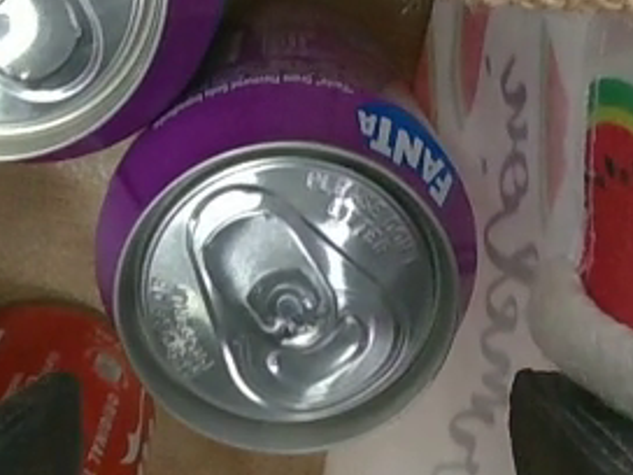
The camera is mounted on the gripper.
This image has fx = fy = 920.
<question>Distance of point (89,182) from the lens? Roughly is fine.</question>
<answer>25 centimetres.</answer>
<question>Kindly provide the distance between point (457,294) and the purple Fanta can located at (289,294). Roughly is fine. (Use 'skip' if it's out of view.)</question>
<answer>3 centimetres.</answer>
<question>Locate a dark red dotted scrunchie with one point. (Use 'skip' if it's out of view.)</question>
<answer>skip</answer>
